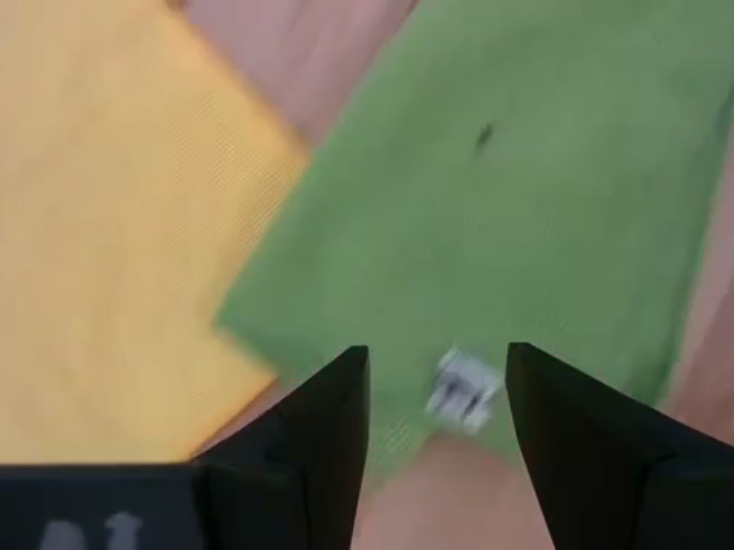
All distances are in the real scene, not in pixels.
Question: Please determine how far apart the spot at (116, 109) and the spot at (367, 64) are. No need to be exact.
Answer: It's about 12 cm.

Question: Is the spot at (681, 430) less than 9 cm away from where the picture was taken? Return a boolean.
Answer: True

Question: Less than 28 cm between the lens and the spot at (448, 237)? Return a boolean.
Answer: True

